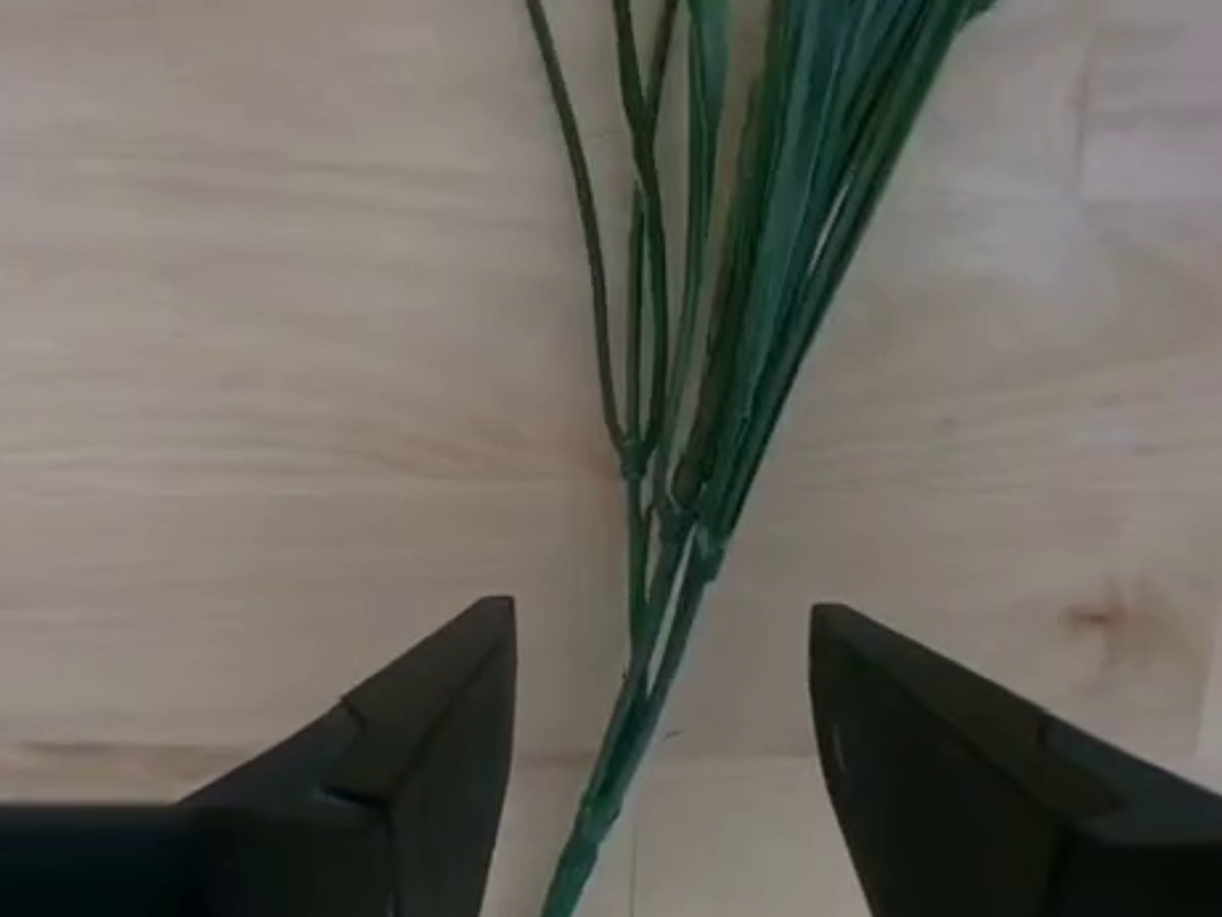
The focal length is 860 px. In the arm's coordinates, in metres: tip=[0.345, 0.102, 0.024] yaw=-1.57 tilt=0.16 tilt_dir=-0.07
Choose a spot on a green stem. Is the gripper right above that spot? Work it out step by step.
Green stem: pixel (669, 555)
Going straight down, the gripper lands at: (652, 556)
Gap right in the image ≈ 0.002 m
Gap up in the image ≈ 0.000 m
Image right, in the arm's axes = (cos(yaw), sin(yaw)) = (cos(-1.57), sin(-1.57)) = (0.001, -1.000)
Image up, in the arm's axes = (-sin(yaw), cos(yaw)) = (1.000, 0.001)
Move = gap right × image right + gap up × image up = 0.002 × (0.001, -1.000) + 0.000 × (1.000, 0.001) = (0.000, -0.002) m
Goal = tip + move = (0.345, 0.102) + (0.000, -0.002) = (0.345, 0.100) m
Distance to move = √(0.000² + (-0.002)²) = 0.002 m
Lined up (within 0.02 m)? 0.002 < 0.02, so yes
